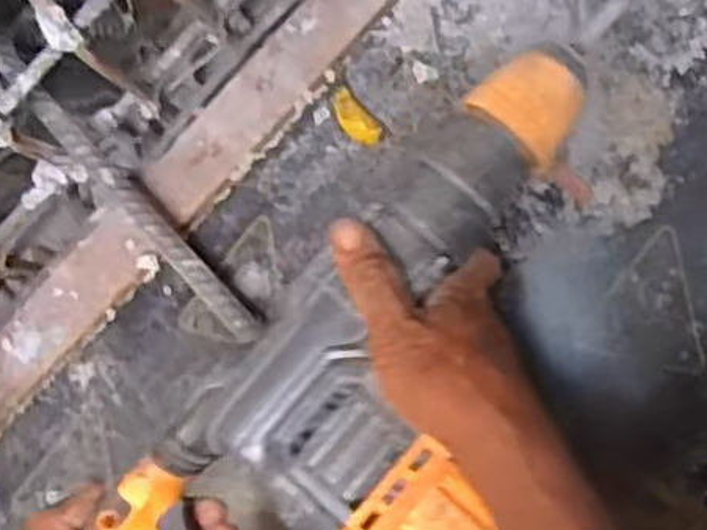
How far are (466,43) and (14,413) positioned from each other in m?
0.400

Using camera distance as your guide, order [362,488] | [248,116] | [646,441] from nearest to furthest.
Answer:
[362,488] → [646,441] → [248,116]

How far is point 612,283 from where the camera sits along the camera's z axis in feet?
2.007

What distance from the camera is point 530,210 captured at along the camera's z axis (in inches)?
24.53

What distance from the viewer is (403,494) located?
0.470m

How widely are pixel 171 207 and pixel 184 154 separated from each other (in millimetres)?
38

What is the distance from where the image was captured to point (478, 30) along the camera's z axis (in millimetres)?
642

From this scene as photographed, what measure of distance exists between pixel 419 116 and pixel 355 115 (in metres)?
0.043

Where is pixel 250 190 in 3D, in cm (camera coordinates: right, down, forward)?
(-7.0, -5.0, 67.3)

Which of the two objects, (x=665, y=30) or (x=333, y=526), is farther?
(x=665, y=30)

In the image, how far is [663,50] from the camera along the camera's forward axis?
0.611 m

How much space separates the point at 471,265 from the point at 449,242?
0.071 feet

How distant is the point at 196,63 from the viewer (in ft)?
2.323

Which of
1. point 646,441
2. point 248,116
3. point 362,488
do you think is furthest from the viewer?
point 248,116

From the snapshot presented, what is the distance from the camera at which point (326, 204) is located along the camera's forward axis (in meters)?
0.660

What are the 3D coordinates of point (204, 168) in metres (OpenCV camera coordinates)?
(-0.102, -0.066, 0.687)

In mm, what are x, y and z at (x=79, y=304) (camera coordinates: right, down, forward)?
(-190, 28, 702)

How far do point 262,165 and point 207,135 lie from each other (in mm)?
47

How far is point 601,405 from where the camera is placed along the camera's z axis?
611 mm

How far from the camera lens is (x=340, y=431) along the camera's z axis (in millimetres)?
480

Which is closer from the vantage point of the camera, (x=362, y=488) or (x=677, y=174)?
(x=362, y=488)

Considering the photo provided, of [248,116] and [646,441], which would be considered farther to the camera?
[248,116]

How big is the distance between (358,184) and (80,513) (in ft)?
0.897
